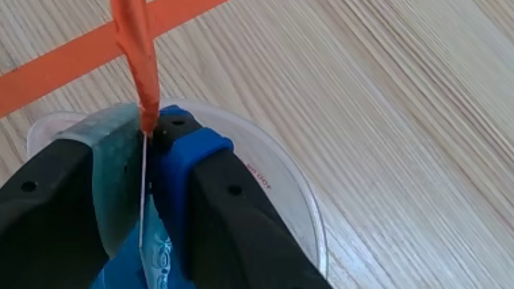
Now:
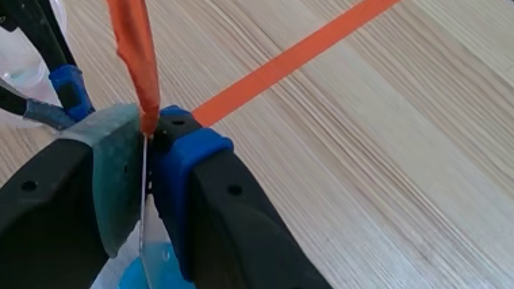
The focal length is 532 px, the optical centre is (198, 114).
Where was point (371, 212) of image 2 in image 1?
[431, 150]
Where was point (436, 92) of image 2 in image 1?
[512, 0]
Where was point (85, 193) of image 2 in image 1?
on the gripper
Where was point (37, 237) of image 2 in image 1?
on the gripper
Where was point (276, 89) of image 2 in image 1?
out of view
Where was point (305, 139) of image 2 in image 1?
[343, 42]
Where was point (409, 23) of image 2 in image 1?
out of view
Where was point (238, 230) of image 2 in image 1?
on the gripper
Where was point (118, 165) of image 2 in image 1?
on the gripper
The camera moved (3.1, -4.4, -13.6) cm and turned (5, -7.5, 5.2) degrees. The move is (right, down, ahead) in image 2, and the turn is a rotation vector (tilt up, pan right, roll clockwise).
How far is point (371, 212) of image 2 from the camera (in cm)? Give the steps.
In image 1: (431, 150)
Lens distortion: small
Corrected for the turn = (431, 150) rotated by (-5, 7.5, -5.2) degrees = (527, 175)
Disparity in x = 527 - 371 = 156 px
Pixels from centre = 527 - 198 = 329 px
Depth = (focal length × move right - pixels from centre × move ahead) / disparity = (532 × 3.1 - 329 × (-13.6)) / 156 = (1649.2 - (-4474.4)) / 156 = 6123.6 / 156 = 39.3 cm
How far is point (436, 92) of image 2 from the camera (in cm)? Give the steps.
In image 1: (512, 0)
Lens distortion: too large to triangulate
Estimated depth ≈ 43.6 cm
